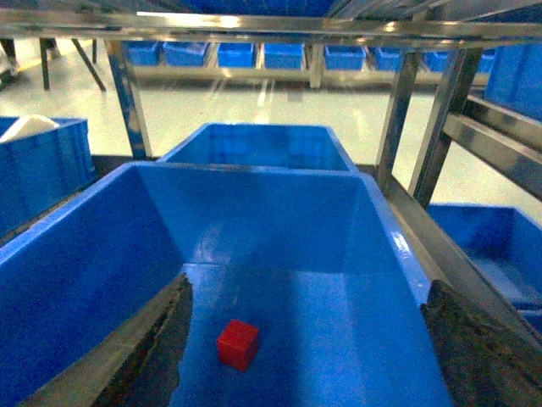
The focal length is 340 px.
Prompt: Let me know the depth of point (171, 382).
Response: 88 mm

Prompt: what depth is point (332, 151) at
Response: 745 mm

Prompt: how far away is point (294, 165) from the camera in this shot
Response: 913 mm

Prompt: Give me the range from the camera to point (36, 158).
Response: 715 mm

